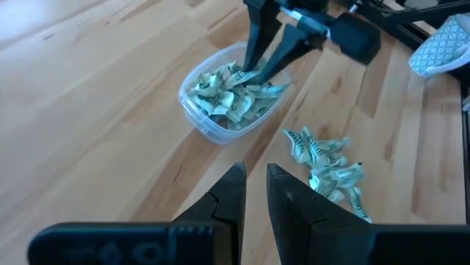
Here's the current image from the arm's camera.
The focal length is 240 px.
pointing at the packets at column 258, row 71: required horizontal and vertical move
Answer:
Go 1.7 cm to the right and 2.9 cm up.
How far forward, along the gripper's axis, is the packets at column 258, row 71 from the tips of the jaws?
Answer:
Around 20.9 cm forward.
